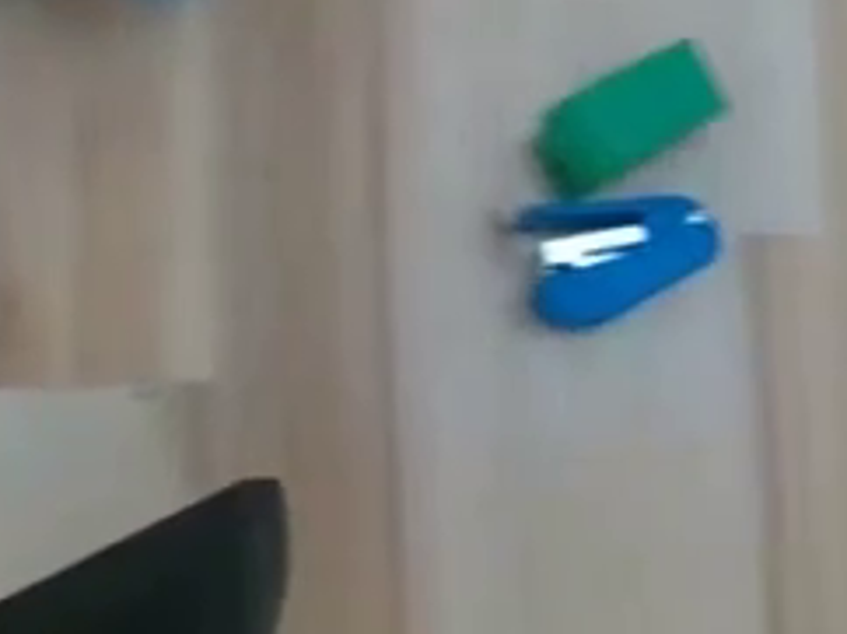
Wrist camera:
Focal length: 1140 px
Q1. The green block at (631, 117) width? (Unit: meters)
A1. approximately 0.019m

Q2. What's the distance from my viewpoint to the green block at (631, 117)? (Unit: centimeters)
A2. approximately 22.5cm

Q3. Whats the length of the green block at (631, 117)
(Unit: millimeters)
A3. approximately 39mm

